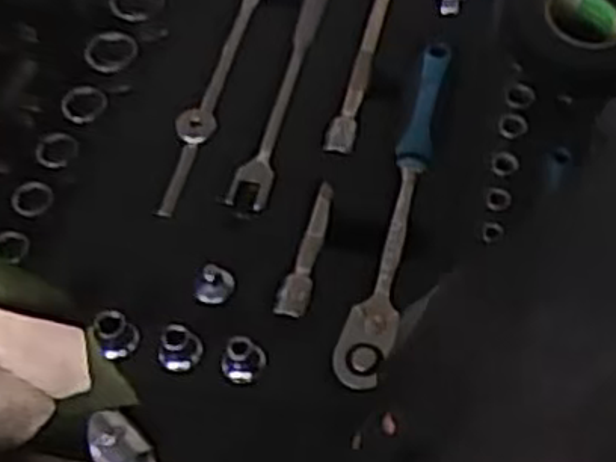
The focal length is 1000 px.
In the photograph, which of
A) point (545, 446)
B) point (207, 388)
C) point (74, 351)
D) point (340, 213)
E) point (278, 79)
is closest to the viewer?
point (74, 351)

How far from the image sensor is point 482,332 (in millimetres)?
297

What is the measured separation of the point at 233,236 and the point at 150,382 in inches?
2.82

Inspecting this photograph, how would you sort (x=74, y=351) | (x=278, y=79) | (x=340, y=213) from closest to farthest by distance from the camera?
1. (x=74, y=351)
2. (x=340, y=213)
3. (x=278, y=79)

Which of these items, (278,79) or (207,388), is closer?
(207,388)

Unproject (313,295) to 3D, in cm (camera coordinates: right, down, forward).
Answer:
(0.3, 2.6, 40.8)

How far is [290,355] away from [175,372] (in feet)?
0.145

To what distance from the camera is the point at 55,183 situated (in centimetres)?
44.5

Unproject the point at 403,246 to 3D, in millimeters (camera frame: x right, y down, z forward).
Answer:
(41, 7, 420)

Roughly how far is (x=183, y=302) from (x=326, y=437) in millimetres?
84

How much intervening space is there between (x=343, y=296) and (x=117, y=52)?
160 millimetres

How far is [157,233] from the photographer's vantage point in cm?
42.5

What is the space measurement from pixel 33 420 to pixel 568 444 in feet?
0.481

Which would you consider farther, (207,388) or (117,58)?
(117,58)

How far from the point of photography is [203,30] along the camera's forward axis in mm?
498

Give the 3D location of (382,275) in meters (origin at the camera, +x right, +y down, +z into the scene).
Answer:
(0.031, 0.018, 0.412)

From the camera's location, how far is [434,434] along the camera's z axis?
0.296 m

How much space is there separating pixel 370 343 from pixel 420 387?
8.9 cm

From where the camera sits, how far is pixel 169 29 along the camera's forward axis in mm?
490

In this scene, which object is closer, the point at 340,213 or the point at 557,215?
the point at 557,215

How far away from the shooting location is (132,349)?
0.399m

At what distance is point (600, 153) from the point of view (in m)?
0.306

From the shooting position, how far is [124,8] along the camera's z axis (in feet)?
1.591
